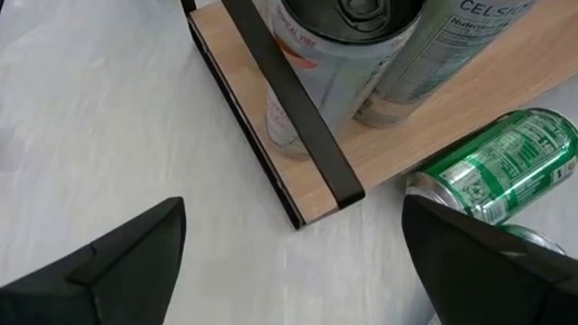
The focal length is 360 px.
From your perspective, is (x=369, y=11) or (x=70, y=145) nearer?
(x=369, y=11)

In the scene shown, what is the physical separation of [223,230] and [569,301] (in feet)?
0.84

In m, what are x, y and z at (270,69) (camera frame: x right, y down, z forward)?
(-0.007, -0.035, 0.135)

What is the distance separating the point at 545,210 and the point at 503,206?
0.10 m

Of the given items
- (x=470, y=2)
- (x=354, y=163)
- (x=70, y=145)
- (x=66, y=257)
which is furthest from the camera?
(x=70, y=145)

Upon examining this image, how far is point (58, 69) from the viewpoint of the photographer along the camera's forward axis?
0.31 metres

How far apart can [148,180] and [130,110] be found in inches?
2.65

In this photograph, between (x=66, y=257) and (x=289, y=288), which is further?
(x=289, y=288)

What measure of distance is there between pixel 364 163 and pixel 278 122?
0.272ft

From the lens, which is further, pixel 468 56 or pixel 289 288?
pixel 289 288

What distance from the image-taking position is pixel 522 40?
1.009 ft

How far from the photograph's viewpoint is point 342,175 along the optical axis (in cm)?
12.7

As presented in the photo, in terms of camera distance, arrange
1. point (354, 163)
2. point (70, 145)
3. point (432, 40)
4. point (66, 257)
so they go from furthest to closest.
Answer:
point (70, 145) > point (354, 163) > point (432, 40) > point (66, 257)

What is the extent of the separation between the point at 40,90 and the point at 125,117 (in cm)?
8.4

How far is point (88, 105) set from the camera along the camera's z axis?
308 millimetres

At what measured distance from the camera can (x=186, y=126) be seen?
0.31 metres

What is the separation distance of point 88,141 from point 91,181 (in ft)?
0.12

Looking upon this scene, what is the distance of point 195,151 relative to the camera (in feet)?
1.01

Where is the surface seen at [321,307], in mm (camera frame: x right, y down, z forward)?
(25, 115, 288)

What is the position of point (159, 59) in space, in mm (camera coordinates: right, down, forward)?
(-121, -97, 325)

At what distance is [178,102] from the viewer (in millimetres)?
316

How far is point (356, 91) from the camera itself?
0.15 m

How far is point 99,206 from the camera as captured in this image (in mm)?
290
